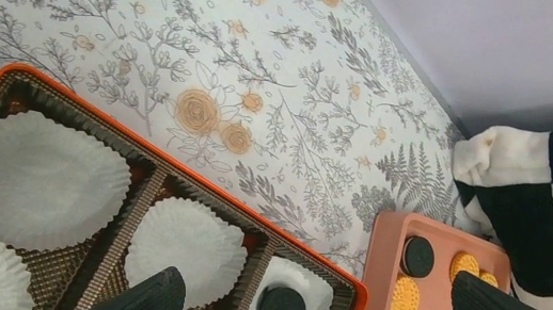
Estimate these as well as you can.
(1) Suppose a check flags an error unless the orange cookie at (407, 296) sits right of the gripper from the camera's view. Would the check pass?
Solution: Yes
(2) Say the orange cookie is blown leftward. Does it drift toward the edge or the middle of the image?
Solution: The middle
(3) With x increasing rightward, is the step dx from the image centre to the tray at (76, 272) positive?
Solution: No
(4) With sorted(objs, key=lambda o: o.x), would the tray at (76, 272) appear before or after a detection at the image's centre column?
Solution: Before
